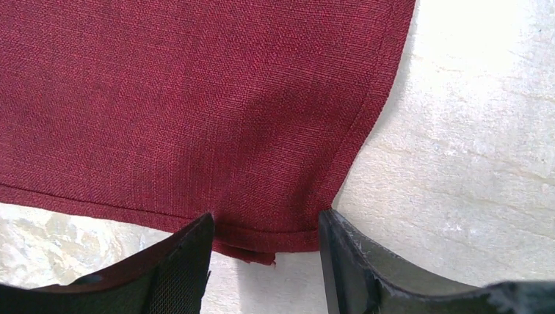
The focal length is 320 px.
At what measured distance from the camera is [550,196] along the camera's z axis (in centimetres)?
13.4

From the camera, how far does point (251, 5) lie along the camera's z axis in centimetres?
13.8

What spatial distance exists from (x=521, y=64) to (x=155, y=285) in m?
0.16

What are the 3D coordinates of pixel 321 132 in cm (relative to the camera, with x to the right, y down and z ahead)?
(2.0, -1.1, 14.4)

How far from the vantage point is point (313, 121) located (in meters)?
0.14

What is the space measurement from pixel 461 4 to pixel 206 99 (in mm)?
116

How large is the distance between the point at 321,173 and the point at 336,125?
0.02 m

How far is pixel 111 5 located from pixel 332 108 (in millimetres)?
110

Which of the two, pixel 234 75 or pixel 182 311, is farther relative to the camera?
pixel 234 75

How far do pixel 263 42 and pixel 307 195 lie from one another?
2.82 inches

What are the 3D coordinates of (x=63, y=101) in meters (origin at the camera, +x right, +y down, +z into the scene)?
(-0.104, -0.027, 0.156)

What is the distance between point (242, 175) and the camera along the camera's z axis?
150mm

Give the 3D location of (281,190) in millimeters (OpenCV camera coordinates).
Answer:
(2, 16, 147)

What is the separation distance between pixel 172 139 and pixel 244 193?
0.04m

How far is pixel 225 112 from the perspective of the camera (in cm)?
14.4

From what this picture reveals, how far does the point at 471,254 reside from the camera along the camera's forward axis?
0.14 metres

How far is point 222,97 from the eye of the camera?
0.14m

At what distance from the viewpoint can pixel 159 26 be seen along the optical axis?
144 mm

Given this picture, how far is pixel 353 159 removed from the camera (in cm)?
14.5

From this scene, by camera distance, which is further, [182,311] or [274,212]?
[274,212]
